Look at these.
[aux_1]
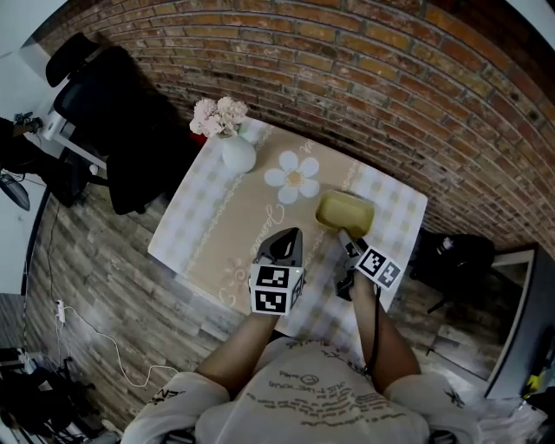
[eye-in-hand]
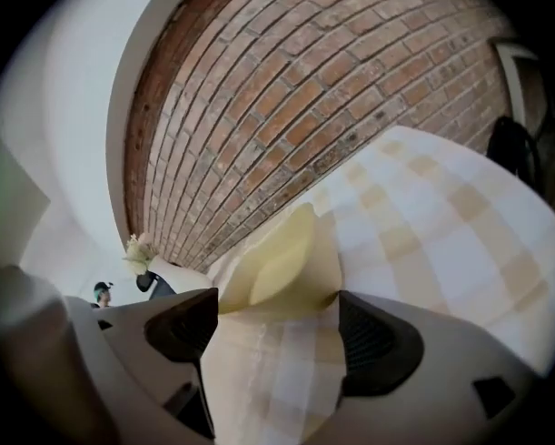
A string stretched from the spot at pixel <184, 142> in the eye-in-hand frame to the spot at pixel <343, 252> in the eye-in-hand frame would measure 0.587 m.
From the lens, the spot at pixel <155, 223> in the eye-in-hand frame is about 0.743 m away.
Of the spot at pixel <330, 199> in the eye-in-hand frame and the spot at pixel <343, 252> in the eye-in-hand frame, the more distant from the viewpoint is the spot at pixel <330, 199> in the eye-in-hand frame.
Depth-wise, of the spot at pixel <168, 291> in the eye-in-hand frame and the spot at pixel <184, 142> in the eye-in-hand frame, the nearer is the spot at pixel <184, 142> in the eye-in-hand frame.
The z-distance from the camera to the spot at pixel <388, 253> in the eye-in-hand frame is 0.103 m.
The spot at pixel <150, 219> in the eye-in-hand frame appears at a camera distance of 0.729 m.
